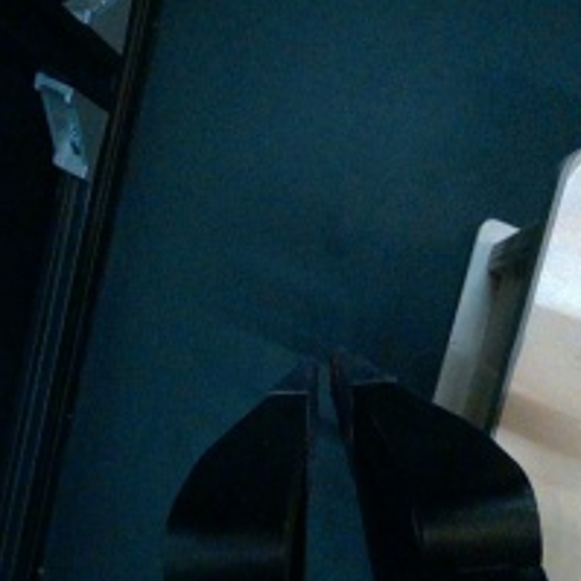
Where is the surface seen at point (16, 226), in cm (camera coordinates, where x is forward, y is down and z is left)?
(21.8, -2.2, 12.7)

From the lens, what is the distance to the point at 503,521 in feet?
0.228

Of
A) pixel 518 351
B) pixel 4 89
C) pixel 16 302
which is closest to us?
pixel 518 351

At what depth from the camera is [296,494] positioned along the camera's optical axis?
0.265 feet

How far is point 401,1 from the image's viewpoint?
0.701 ft

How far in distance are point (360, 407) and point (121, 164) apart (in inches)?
7.26

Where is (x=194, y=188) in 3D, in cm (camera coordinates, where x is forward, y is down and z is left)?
(23.5, -3.9, 4.9)

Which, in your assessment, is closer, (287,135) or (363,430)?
(363,430)

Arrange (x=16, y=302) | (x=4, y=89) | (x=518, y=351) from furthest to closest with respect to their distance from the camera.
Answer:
1. (x=16, y=302)
2. (x=4, y=89)
3. (x=518, y=351)

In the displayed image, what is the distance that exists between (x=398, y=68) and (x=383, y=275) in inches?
2.91

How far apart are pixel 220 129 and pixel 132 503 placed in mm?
150

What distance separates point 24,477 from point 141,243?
0.346ft

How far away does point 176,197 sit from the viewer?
0.237 meters

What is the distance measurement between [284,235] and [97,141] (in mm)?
98

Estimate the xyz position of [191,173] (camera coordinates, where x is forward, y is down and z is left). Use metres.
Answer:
(0.236, -0.045, 0.050)

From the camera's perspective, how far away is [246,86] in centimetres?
23.1

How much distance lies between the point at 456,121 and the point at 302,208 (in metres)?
0.078

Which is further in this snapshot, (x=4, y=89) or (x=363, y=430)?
(x=4, y=89)

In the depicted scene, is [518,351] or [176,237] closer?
[518,351]

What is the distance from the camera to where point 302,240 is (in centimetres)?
22.1

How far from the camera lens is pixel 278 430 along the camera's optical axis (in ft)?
0.316

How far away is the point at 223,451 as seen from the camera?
8.9 centimetres

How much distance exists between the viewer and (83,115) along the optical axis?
0.711ft
